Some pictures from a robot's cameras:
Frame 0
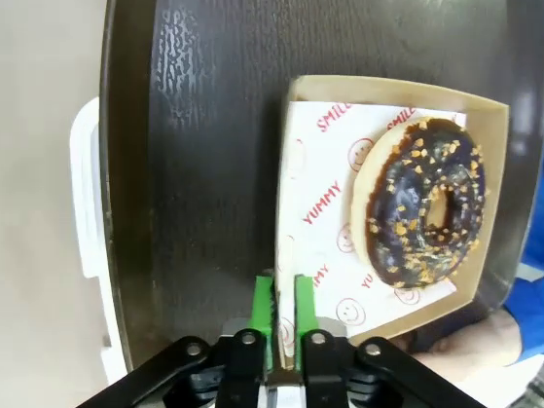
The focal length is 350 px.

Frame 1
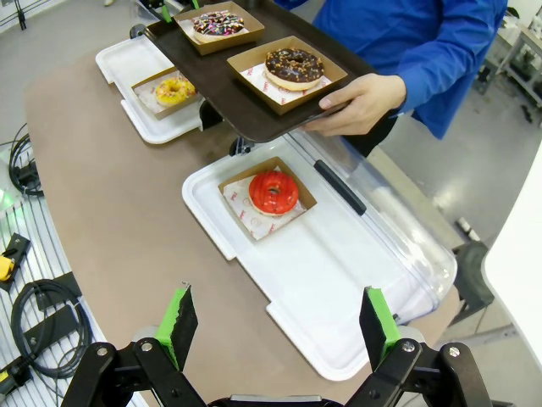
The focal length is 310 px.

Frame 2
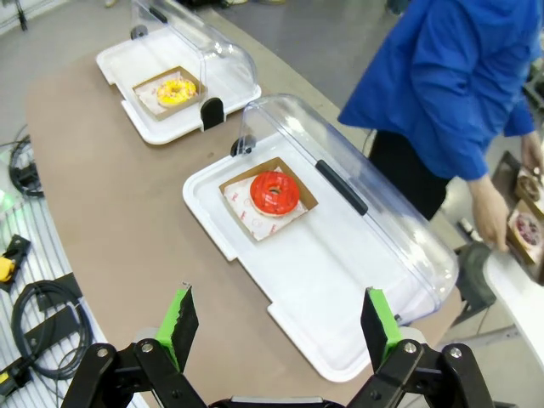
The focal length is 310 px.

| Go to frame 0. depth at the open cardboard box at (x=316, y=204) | 14.9 cm. |
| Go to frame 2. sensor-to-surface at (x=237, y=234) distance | 54.4 cm. |
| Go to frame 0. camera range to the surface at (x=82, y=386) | 38.5 cm. |
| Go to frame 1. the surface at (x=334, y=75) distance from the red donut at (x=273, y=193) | 23.6 cm. |
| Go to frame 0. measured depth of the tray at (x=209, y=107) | 14.5 cm. |
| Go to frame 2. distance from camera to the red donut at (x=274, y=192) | 56.7 cm. |
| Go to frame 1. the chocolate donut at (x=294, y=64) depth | 43.4 cm. |
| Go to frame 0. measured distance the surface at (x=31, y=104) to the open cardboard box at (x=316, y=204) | 29.8 cm. |
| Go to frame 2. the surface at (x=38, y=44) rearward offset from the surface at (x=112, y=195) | 152.4 cm. |
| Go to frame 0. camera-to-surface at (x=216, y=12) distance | 13.3 cm. |
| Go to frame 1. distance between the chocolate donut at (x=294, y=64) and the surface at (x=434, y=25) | 37.2 cm. |
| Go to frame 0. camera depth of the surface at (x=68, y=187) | 31.4 cm. |
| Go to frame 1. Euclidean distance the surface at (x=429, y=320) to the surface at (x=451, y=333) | 118.0 cm. |
